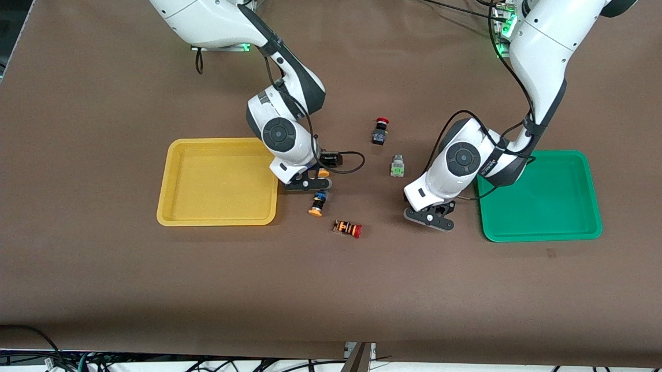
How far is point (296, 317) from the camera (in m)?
0.987
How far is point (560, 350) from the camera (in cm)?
96.2
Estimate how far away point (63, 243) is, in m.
1.051
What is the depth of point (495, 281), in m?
1.015
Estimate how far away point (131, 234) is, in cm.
105.5
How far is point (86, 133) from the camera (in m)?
1.162
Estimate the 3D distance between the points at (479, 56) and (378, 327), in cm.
89.8
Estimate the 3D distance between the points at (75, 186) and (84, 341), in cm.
44.1
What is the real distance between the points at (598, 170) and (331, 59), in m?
0.895
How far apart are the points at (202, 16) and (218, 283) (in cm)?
67.7
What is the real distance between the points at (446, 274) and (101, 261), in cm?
94.8
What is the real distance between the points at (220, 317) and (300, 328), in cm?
21.2
